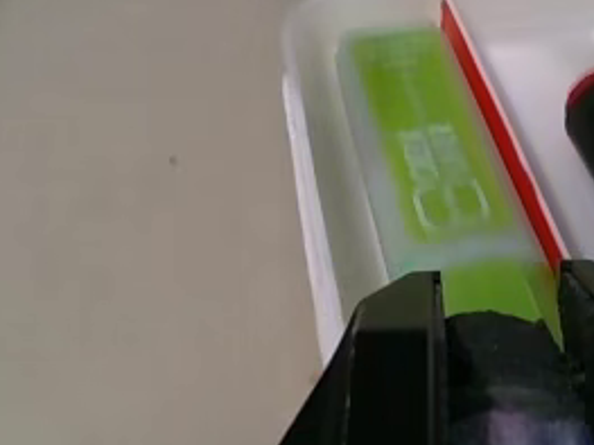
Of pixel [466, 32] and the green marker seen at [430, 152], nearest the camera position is the green marker seen at [430, 152].
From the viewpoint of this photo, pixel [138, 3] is 267 mm away.
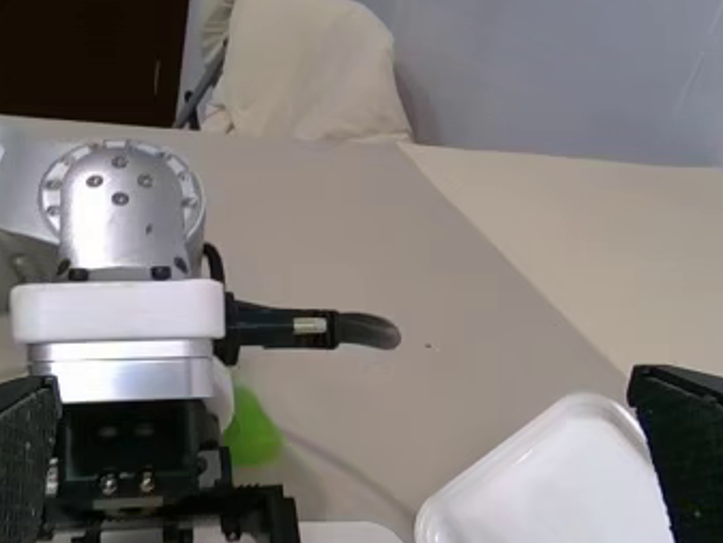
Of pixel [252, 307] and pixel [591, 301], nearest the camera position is pixel [252, 307].
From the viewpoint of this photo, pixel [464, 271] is 556 mm away.
